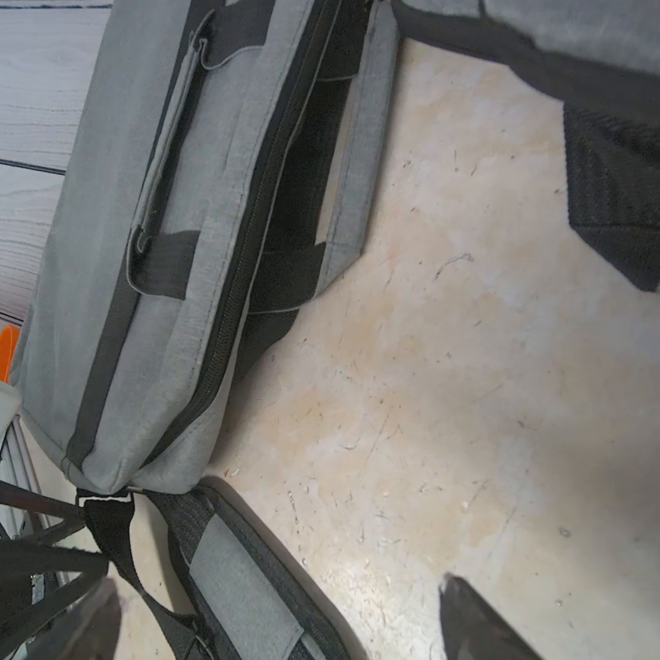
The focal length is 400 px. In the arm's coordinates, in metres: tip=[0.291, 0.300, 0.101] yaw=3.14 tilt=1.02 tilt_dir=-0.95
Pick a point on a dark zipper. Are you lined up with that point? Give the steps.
Dark zipper: pixel (306, 63)
Where the gripper would land if lowered straight down: (441, 543)
Error right in the picture ≈ -0.019 m
Error up in the picture ≈ 0.198 m
Picture right, in the arm's axes = (cos(yaw), sin(yaw)) = (cos(3.14), sin(3.14)) = (-1.000, 0.002)
Picture up, in the arm's axes = (-sin(yaw), cos(yaw)) = (-0.002, -1.000)
Move = error right × picture right + error up × picture up = -0.019 × (-1.000, 0.002) + 0.198 × (-0.002, -1.000) = (0.019, -0.198) m
Goal = tip + move = (0.291, 0.300) + (0.019, -0.198) = (0.310, 0.102) m
Distance to move = √(0.019² + (-0.198)²) = 0.199 m
Lined up (within 0.02 m)? 0.199 ≥ 0.02, so no
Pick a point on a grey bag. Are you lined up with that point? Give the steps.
Grey bag: pixel (183, 264)
Where the gripper would land if lowered straight down: (441, 543)
Error right in the picture ≈ -0.103 m
Error up in the picture ≈ 0.127 m
Picture right, in the arm's axes = (cos(yaw), sin(yaw)) = (cos(3.14), sin(3.14)) = (-1.000, 0.002)
Picture up, in the arm's axes = (-sin(yaw), cos(yaw)) = (-0.002, -1.000)
Move = error right × picture right + error up × picture up = -0.103 × (-1.000, 0.002) + 0.127 × (-0.002, -1.000) = (0.103, -0.127) m
Goal = tip + move = (0.291, 0.300) + (0.103, -0.127) = (0.394, 0.173) m
Distance to move = √(0.103² + (-0.127)²) = 0.164 m
Lined up (within 0.02 m)? 0.164 ≥ 0.02, so no
